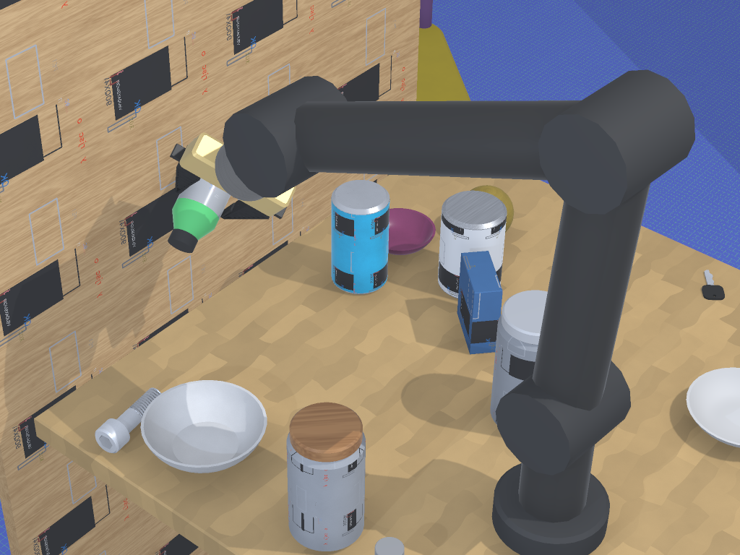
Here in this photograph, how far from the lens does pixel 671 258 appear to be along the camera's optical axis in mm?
1840

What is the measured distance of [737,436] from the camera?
1.595 metres

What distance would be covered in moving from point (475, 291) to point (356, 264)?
167 millimetres

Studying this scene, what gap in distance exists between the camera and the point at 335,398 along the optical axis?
1637mm

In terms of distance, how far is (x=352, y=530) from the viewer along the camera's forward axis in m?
1.455

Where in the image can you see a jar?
(326, 476)

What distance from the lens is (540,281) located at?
1.801m

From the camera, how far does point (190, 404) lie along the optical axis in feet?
5.253

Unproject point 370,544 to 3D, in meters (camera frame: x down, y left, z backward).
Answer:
(0.258, 0.000, -1.475)

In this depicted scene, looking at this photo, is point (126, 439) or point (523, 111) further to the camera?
point (126, 439)

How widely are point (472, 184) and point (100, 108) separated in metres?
0.561

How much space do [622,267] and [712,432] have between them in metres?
0.378

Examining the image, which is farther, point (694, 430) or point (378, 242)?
point (378, 242)

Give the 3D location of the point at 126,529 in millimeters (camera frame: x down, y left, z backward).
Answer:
(319, 308, -1935)

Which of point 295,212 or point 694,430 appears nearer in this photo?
point 694,430

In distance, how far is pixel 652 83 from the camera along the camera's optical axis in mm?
1200

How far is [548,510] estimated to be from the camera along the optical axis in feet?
4.743

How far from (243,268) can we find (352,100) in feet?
0.838
